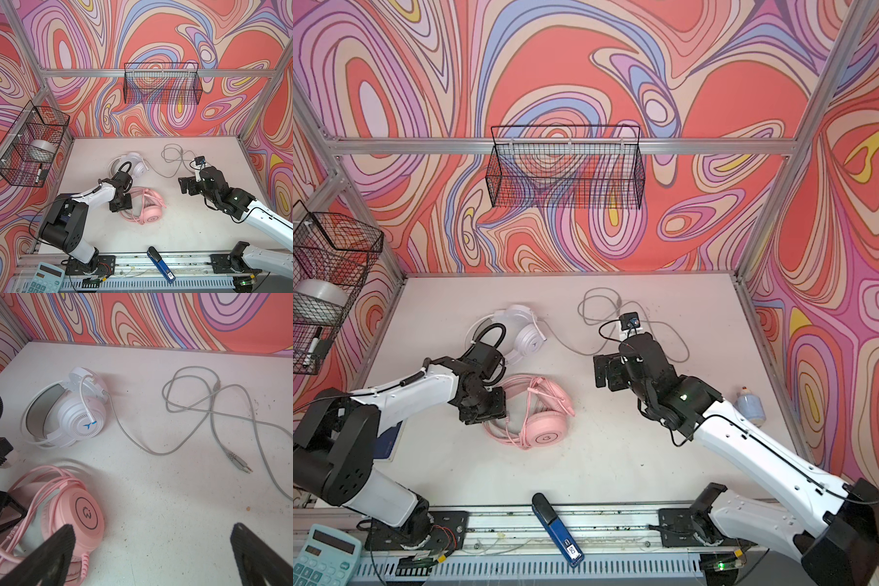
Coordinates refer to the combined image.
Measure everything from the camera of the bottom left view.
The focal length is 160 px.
How deep is the pink headphones at [80, 513] relative to the fingertips, in the gripper's pointing direction?
a. 0.211 metres
b. 0.114 metres
b
Does the white headphones at [69, 414] lie closer than 0.2 metres to the tips of the claw?
a. No
b. Yes
a
In which lateral direction, left or right, does the pink headphones at [80, 513] sit relative to the gripper?
a. right
b. left
b
